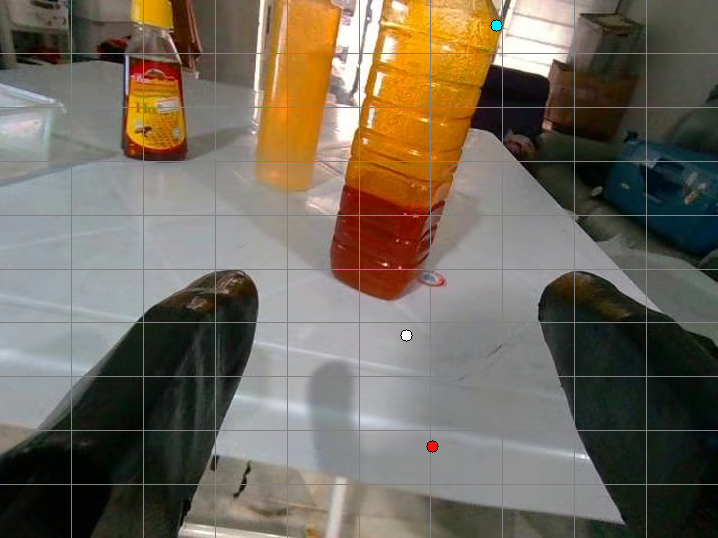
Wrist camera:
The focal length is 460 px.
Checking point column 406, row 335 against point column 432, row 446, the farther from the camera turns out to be point column 406, row 335.
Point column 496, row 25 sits 21.7 cm from the camera.
